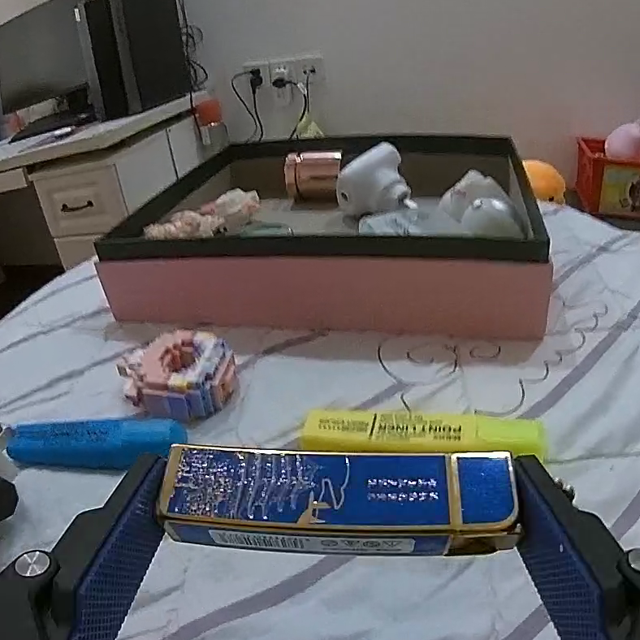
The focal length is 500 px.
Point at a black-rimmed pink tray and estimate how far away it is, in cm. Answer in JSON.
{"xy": [329, 291], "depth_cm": 27.5}
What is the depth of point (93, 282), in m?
0.372
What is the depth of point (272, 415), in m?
0.234
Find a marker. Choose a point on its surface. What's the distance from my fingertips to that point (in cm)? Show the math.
Where the fingertips would meet: pixel (337, 470), depth ≈ 12.9 cm
Marker: pixel (422, 430), depth ≈ 19.9 cm
Ahead = object depth - fingertip depth = 19.9 - 12.9 = 7.0 cm
Right of the fingertips ≈ 3.5 cm
Down from the fingertips ≈ 0.4 cm
Distance = sqrt(ahead^2 + right^2 + down^2) = sqrt(7.0^2 + 3.5^2 + 0.4^2) = 7.8 cm
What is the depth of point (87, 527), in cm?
7.9
